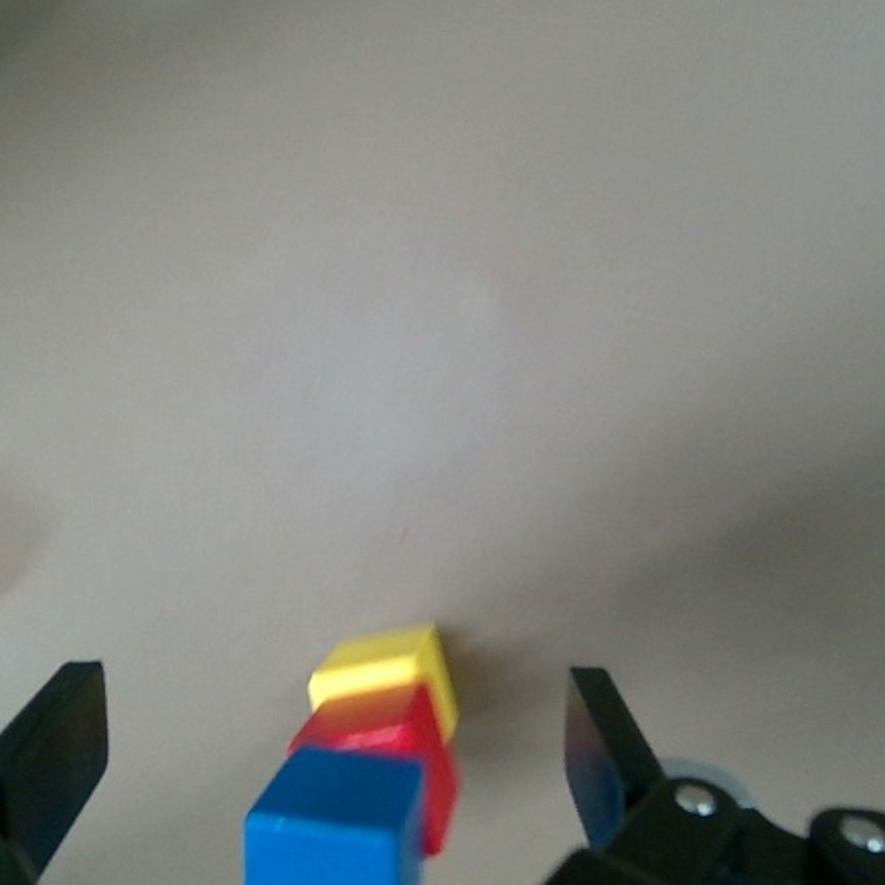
Operator: Can you tell me how I should move the hand, sideways, vertically and forward or back, to get to the red cube @ 424,744? Measure in inches. Digits only. Use signs: + is right and down and forward.
Robot: 0.9, 3.4, 4.9
Operator: Pick whichever of the yellow cube @ 385,665 and the blue cube @ 337,829 is closer to the fingertips.
Robot: blue cube
